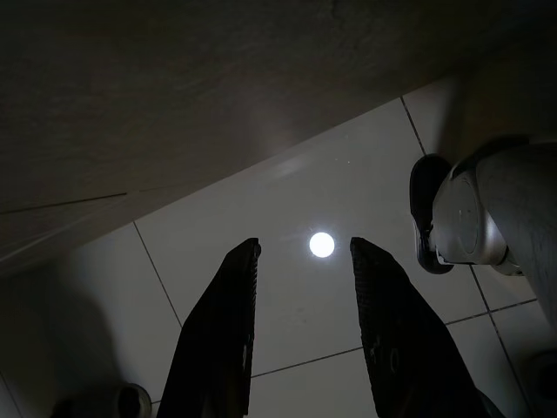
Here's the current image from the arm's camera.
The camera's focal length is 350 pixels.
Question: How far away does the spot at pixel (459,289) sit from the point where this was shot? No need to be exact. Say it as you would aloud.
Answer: Twenty-four inches

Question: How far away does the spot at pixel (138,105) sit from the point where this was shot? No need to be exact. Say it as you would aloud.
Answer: Six inches

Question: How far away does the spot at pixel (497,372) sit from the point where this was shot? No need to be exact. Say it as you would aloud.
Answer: Twenty-four inches

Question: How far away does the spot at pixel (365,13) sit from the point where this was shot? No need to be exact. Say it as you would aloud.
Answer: Six inches

